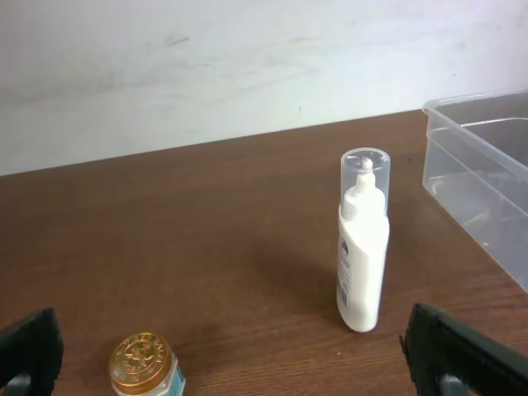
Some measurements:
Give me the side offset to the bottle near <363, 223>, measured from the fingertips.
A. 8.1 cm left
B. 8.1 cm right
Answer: B
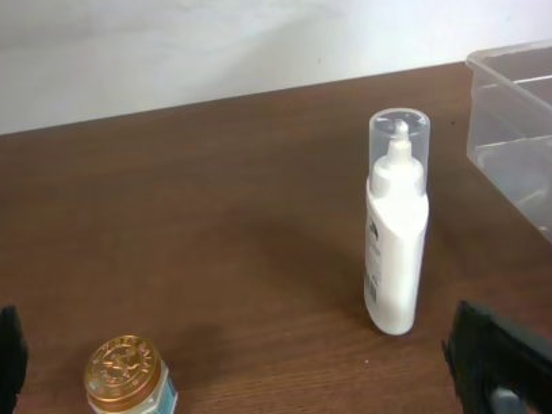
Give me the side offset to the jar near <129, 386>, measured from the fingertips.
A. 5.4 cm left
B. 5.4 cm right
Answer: A
